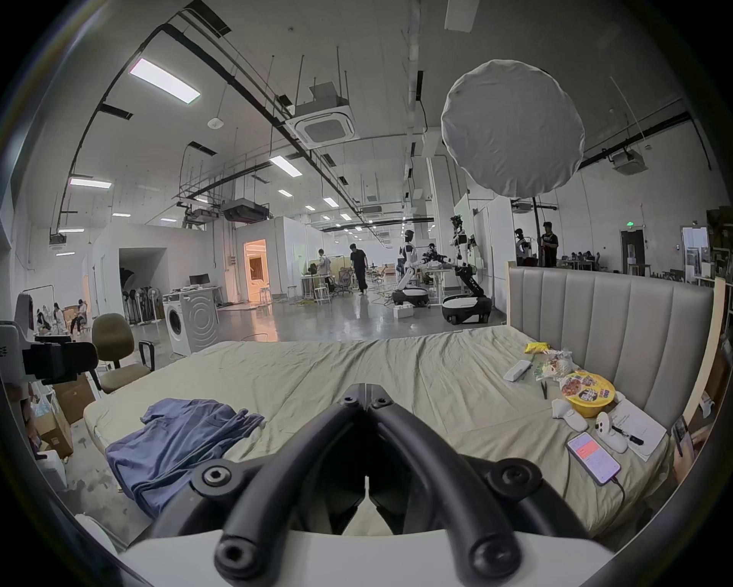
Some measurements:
how far between pixel (288, 208) and pixel (309, 310)
[feet] Digits only.
Answer: 16.1
Straight-line distance, pixel (394, 294) to pixel (258, 351)? [feet] Digits only.
Answer: 11.0
How far do you reckon pixel (332, 198) is from pixel (322, 202)? [feet] Digits only.
Answer: 1.4
How far back is pixel (288, 208) relative to pixel (501, 209), as seen by the camera? [feet] Digits only.
Answer: 17.4
Estimate depth: pixel (394, 294). [feet] Digits only.
Answer: 14.0
